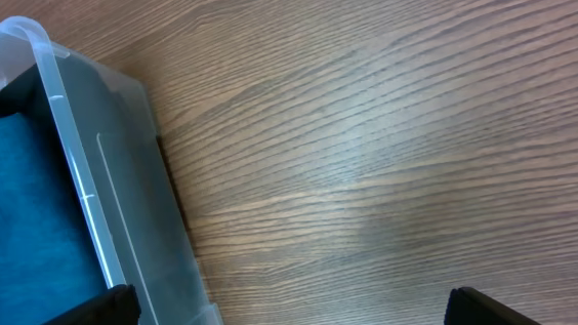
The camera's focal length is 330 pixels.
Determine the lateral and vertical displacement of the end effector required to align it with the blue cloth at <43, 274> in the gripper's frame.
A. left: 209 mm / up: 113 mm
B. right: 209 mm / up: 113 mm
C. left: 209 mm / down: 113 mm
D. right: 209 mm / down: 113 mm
C. left: 209 mm / down: 113 mm
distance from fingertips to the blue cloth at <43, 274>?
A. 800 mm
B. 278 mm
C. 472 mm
B. 278 mm
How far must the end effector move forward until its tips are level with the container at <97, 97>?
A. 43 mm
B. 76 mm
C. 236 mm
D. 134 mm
C. 236 mm
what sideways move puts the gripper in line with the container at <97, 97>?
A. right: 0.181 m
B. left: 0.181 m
B. left: 0.181 m
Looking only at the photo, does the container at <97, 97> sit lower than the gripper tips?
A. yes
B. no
B. no
